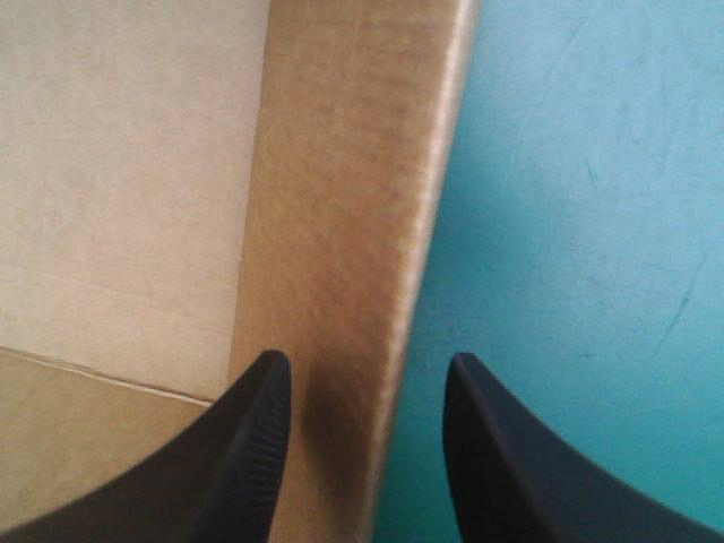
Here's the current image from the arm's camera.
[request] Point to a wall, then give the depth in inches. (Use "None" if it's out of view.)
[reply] (352,170), 4.6 inches
